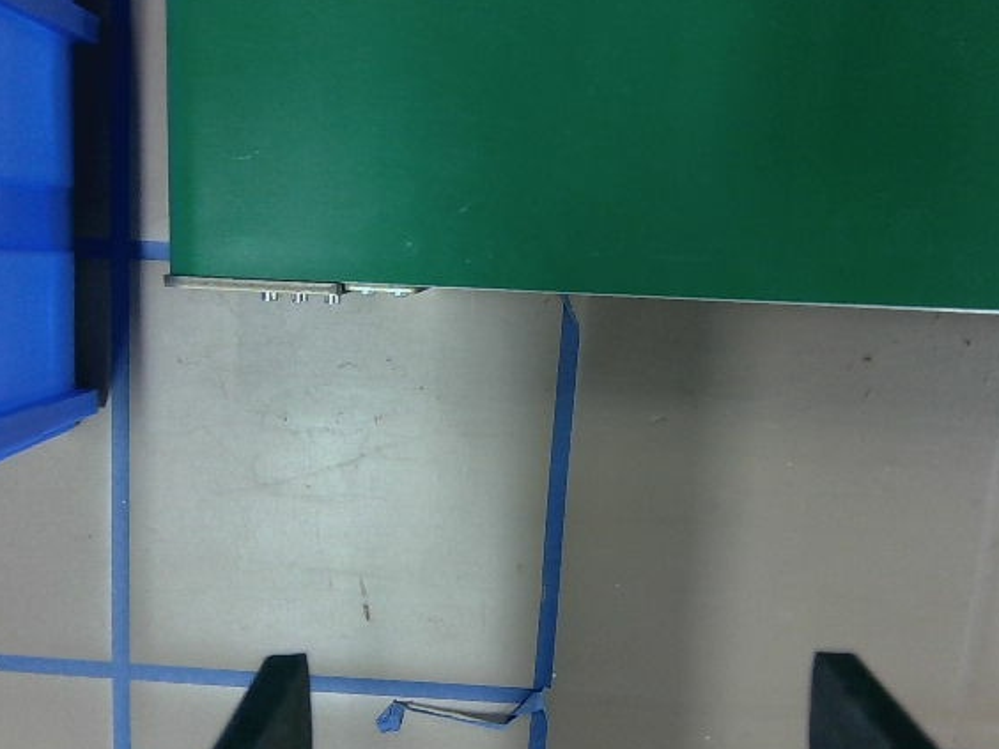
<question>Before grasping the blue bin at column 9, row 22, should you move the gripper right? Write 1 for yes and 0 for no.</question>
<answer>0</answer>
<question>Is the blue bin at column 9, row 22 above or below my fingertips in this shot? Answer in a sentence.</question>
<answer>In the shot, the blue bin at column 9, row 22 is above the fingertips.</answer>
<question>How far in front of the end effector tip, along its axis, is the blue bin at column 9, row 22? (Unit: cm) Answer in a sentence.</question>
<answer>The approach-axis offset between the TCP and the blue bin at column 9, row 22 is 21.4 centimetres.</answer>
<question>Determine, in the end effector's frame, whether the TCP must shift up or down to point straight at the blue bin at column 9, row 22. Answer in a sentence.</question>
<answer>In the end effector's frame, pointing straight at the blue bin at column 9, row 22 requires the gripper to move up.</answer>
